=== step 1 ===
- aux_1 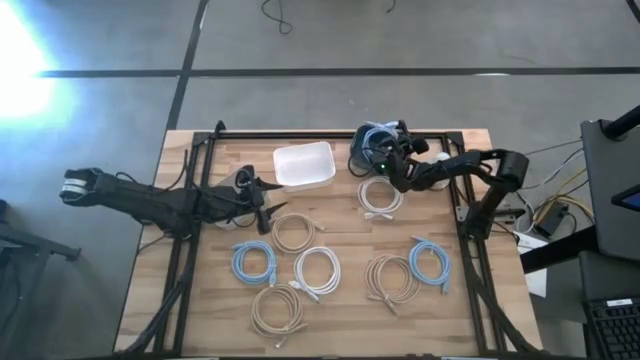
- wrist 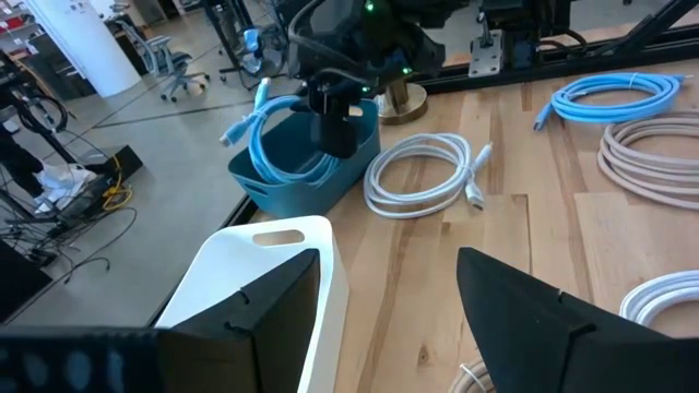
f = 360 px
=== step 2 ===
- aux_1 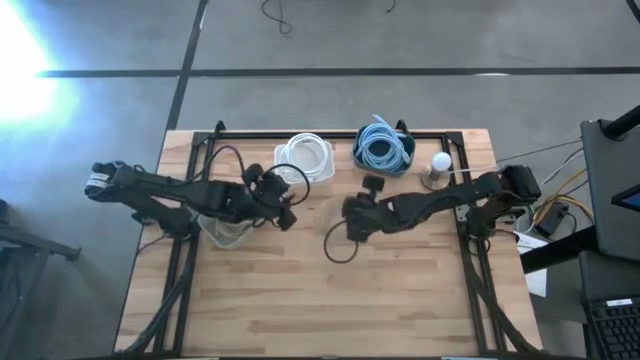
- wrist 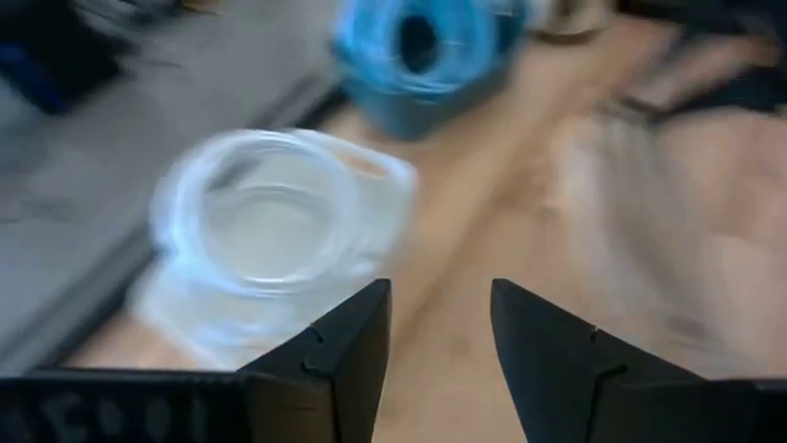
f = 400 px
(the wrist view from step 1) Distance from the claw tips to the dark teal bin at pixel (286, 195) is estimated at 33.2 centimeters.
